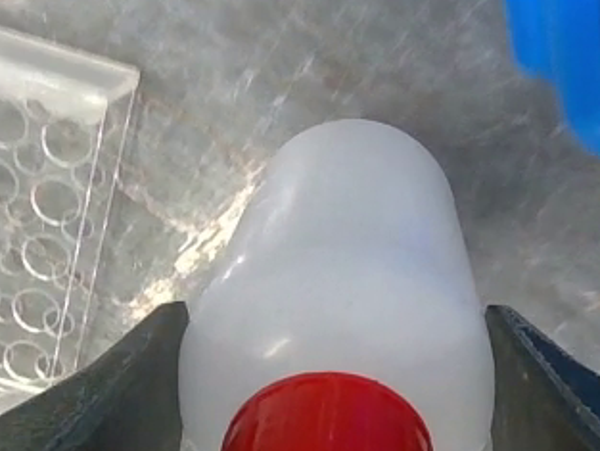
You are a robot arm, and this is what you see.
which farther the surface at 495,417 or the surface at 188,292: the surface at 188,292
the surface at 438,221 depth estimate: 16.2cm
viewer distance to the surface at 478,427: 12.7cm
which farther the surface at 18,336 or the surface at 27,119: the surface at 18,336
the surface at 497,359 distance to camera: 12.7cm
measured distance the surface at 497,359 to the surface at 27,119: 15.8cm
